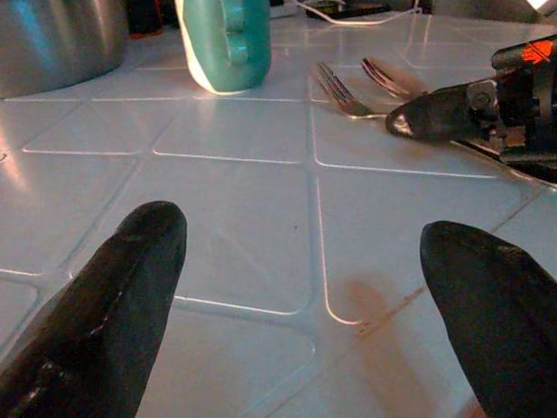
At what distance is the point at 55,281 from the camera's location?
150 mm

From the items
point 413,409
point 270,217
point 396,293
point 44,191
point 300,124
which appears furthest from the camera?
point 300,124

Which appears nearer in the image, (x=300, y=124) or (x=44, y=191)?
(x=44, y=191)

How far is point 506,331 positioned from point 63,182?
22.8cm

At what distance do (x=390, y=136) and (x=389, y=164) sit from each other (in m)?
0.035

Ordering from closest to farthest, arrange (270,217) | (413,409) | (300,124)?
1. (413,409)
2. (270,217)
3. (300,124)

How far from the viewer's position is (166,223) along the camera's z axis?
0.285ft

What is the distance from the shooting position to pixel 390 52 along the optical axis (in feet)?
1.291

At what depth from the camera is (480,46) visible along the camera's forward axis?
1.284 feet

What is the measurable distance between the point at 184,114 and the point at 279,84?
92mm

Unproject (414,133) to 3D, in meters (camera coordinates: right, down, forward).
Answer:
(0.080, -0.045, 0.215)

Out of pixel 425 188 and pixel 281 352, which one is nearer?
pixel 281 352

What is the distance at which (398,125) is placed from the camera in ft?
0.731

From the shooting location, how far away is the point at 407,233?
15.9 cm

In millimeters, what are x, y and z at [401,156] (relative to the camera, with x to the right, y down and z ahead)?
(71, -30, 211)

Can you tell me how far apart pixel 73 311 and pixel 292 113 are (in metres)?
0.233

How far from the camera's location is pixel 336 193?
18.7 cm

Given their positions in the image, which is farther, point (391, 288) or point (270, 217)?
point (270, 217)

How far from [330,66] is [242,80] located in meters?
0.107

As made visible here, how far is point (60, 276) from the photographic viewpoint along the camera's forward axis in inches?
5.97

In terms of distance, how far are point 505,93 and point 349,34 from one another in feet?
1.182

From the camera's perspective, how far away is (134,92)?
34.3cm

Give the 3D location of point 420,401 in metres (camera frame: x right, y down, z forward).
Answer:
(0.040, 0.054, 0.103)
